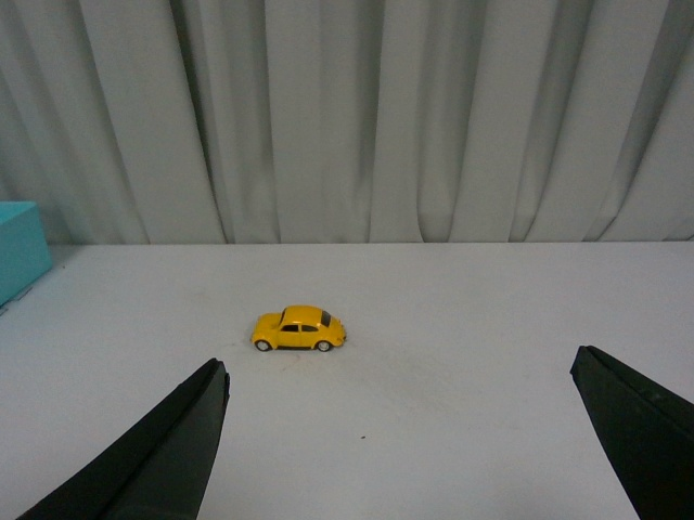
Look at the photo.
Question: From the fingertips, how far forward (along the gripper axis) is the yellow beetle toy seen at (299,332)?
(A) 0.421 m
(B) 0.285 m
Answer: B

Question: The yellow beetle toy seen at (299,332), left of the hand or right of it?
(A) left
(B) right
Answer: A

